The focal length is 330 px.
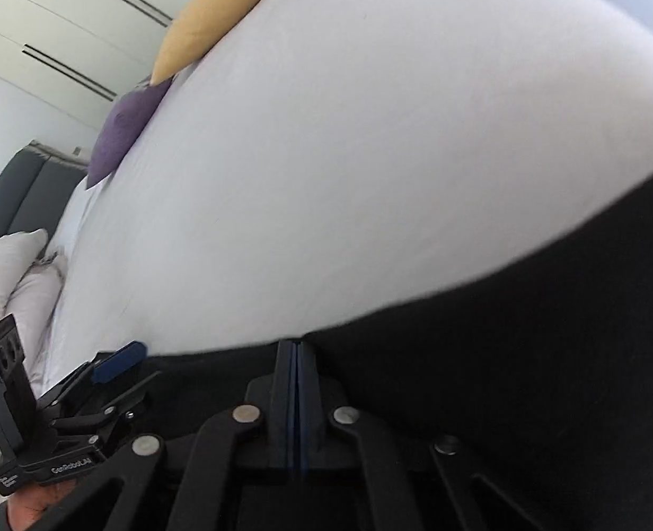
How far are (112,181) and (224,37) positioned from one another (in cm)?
61.7

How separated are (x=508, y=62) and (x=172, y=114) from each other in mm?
685

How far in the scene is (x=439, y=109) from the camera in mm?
169

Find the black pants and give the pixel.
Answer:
(534, 403)

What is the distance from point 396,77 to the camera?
201 millimetres

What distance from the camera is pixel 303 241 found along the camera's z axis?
0.647ft

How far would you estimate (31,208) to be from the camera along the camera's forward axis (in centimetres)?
132.0

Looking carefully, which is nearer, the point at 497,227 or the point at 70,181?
the point at 497,227

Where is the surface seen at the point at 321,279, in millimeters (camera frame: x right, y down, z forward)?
(-2, 8, 178)

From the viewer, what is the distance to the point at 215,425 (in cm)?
6.9

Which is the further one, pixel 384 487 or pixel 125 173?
pixel 125 173

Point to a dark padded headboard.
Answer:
(4,202)

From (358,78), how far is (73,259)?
4.149 ft

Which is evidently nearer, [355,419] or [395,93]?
[355,419]

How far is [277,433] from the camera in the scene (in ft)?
0.234

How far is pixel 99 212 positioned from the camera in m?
0.835

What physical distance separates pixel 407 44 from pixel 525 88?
0.112 m

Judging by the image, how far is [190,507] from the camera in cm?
4.2

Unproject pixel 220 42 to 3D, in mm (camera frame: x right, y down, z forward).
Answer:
(-248, -555, 631)
